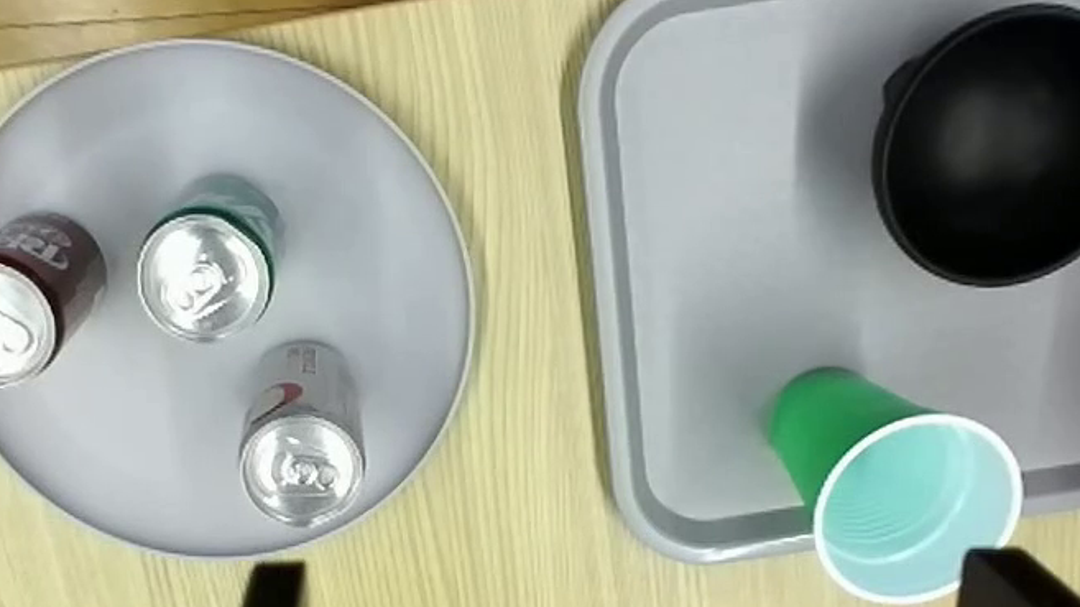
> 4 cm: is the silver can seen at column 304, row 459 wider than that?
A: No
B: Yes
B: Yes
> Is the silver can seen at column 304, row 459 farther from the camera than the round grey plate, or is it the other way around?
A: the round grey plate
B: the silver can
A: the round grey plate
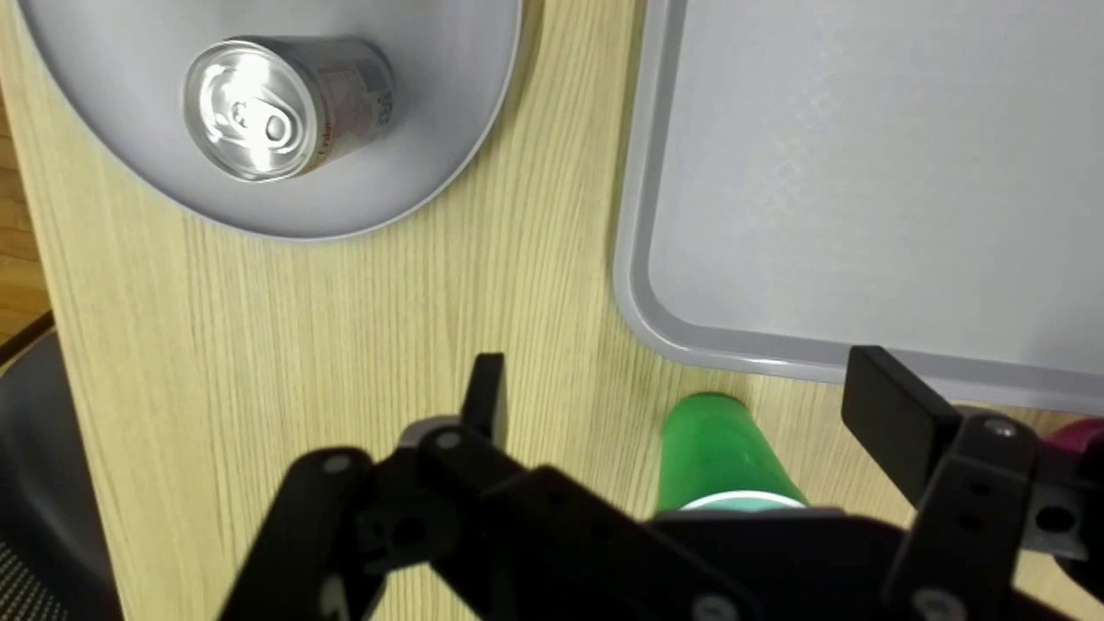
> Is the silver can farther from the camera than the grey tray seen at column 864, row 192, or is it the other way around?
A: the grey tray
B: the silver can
A: the grey tray
